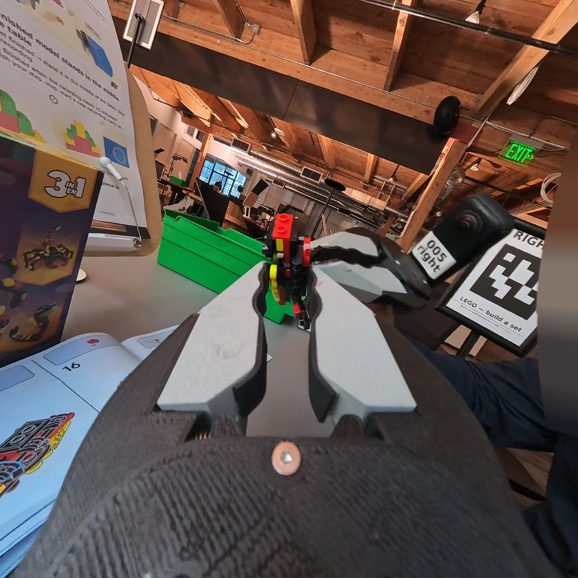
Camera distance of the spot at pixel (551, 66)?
245.1 cm
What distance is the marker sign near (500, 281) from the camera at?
66.6 cm
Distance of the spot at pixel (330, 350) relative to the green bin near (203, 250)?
40.4 cm
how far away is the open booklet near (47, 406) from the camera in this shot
13.3 cm
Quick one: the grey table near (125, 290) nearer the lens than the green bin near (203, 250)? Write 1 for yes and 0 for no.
1
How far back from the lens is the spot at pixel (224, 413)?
6.6 cm
